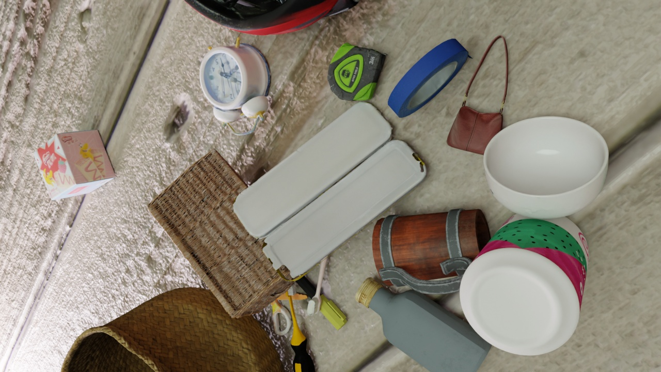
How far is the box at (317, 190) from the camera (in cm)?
54.9
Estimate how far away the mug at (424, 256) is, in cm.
50.7
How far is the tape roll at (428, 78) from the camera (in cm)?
48.1
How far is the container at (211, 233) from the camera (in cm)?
62.4
